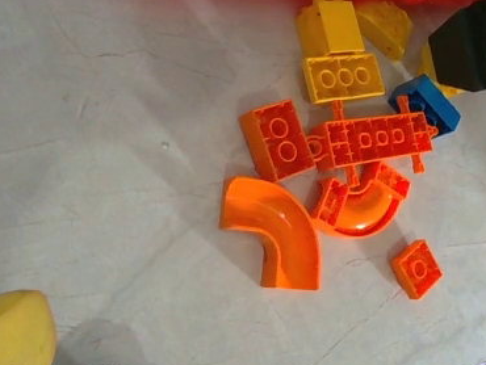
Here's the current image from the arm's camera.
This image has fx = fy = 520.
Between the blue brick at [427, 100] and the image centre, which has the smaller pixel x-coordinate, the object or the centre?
the centre
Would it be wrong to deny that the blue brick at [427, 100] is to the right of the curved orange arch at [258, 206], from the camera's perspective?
yes
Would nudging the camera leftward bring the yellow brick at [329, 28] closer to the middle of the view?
no
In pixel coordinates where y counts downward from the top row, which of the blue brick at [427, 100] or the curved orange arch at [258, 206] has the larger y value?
the curved orange arch
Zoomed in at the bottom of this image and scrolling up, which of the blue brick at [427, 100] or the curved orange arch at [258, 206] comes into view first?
the curved orange arch
